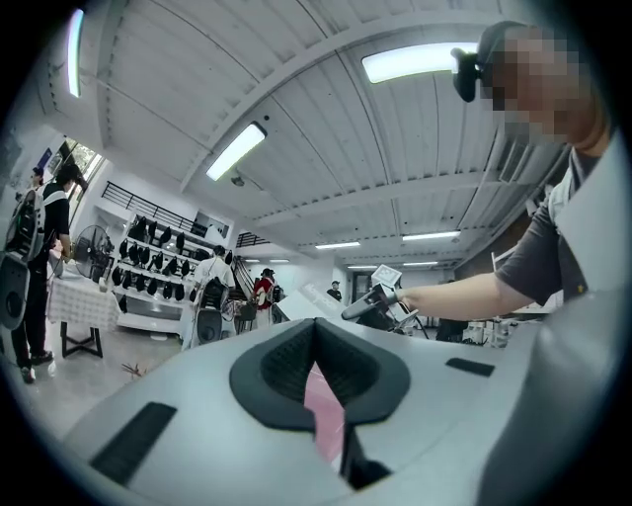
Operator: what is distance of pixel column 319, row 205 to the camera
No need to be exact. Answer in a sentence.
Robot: Pixel column 319, row 205 is at a depth of 9 feet.
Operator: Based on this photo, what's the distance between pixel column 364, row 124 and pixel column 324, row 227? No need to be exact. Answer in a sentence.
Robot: Taking depth into account, pixel column 364, row 124 and pixel column 324, row 227 are 9 feet apart.
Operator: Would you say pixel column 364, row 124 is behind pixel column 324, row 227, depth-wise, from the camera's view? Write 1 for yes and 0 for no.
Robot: 0
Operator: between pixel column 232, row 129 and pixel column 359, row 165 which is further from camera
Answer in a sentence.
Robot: Checking pixel column 232, row 129 against pixel column 359, row 165, the farther from the camera turns out to be pixel column 359, row 165.
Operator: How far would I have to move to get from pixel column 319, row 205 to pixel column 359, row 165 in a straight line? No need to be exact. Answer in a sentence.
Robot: Going straight from pixel column 319, row 205 to pixel column 359, row 165 covers 3 feet.
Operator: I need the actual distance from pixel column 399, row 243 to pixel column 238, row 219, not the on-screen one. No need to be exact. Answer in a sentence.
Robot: The distance of pixel column 399, row 243 from pixel column 238, row 219 is about 14 feet.
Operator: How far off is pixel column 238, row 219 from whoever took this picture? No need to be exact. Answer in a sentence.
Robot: The range from the camera to pixel column 238, row 219 is 11 feet.
